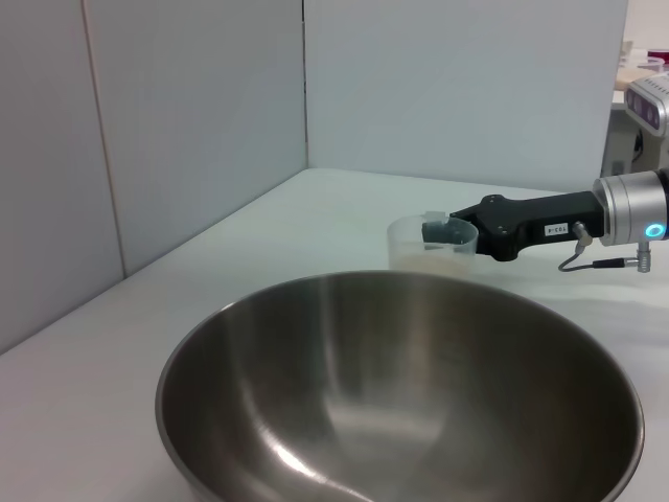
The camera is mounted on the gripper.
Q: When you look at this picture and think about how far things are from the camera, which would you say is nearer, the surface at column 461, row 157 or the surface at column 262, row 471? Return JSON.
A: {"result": "surface at column 262, row 471"}
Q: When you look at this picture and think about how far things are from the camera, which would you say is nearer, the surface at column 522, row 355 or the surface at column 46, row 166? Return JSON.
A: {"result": "surface at column 522, row 355"}
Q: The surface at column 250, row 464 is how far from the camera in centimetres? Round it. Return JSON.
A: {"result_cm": 35}
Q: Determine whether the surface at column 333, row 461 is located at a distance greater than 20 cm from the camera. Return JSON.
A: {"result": true}
